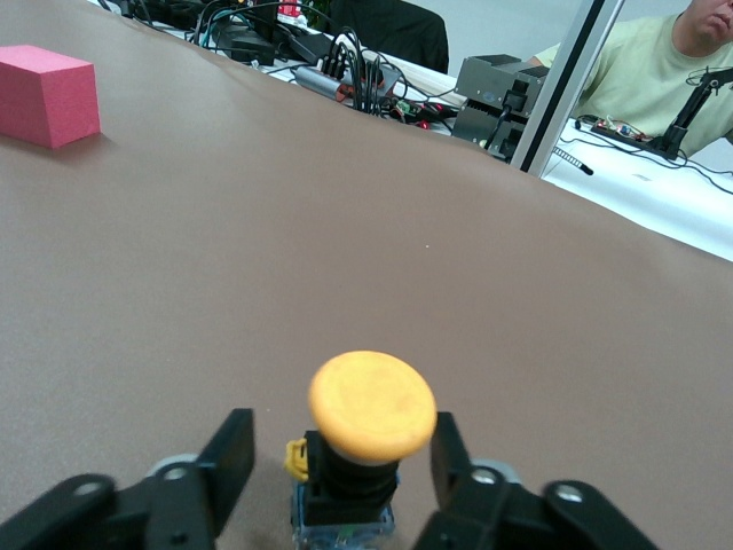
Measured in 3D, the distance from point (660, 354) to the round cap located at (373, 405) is 0.29 m.
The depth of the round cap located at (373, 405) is 0.13 m.
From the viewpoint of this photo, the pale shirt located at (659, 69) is 1.23 m away.
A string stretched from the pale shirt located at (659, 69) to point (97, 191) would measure 1.45 m.
